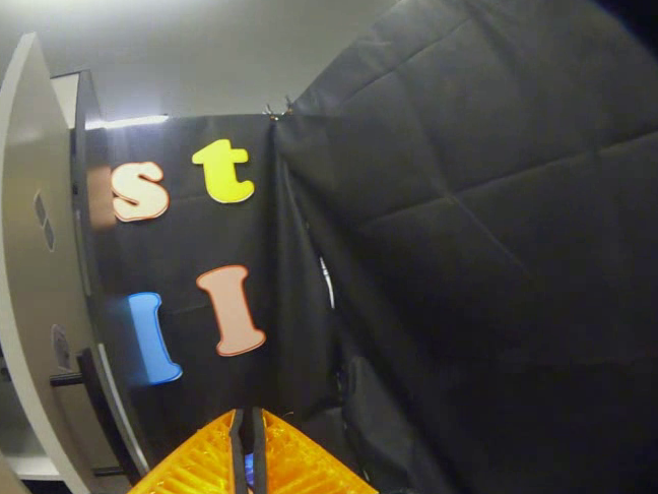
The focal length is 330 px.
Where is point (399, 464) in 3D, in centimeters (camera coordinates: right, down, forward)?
(27.7, 74.7, 80.4)

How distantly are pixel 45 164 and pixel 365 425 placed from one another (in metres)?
1.13

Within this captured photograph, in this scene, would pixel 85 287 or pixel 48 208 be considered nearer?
pixel 48 208

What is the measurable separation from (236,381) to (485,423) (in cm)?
76.8

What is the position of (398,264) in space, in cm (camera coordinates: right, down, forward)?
(17.4, 4.7, 79.9)

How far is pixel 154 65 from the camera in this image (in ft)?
3.42

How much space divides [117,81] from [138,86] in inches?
3.91

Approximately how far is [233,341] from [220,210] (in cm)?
49.6

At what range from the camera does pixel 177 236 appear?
0.94 m

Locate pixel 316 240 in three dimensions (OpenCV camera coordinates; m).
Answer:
(-0.042, -0.026, 1.115)

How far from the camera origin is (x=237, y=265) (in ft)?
3.42

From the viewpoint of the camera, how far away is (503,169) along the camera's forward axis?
52.2 centimetres

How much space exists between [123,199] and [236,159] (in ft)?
1.51

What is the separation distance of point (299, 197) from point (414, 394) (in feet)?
2.71

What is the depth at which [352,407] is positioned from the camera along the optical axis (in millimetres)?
985

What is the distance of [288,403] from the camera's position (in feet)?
3.34

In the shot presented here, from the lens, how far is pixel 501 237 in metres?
0.55

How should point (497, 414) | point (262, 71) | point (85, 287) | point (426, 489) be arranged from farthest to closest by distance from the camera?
point (262, 71)
point (426, 489)
point (497, 414)
point (85, 287)

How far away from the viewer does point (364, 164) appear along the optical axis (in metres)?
0.84

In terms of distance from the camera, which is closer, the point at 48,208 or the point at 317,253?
the point at 48,208

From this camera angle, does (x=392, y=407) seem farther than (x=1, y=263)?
Yes

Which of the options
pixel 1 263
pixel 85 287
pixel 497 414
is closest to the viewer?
pixel 1 263

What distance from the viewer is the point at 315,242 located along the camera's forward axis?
44.03 inches
